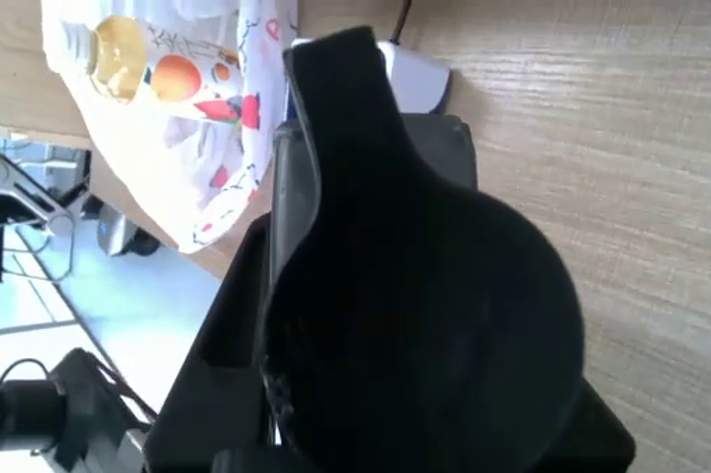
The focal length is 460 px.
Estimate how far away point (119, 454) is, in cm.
49.5
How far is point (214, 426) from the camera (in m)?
0.073
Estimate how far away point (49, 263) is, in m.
2.999
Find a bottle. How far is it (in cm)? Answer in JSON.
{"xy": [140, 62], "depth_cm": 35.8}
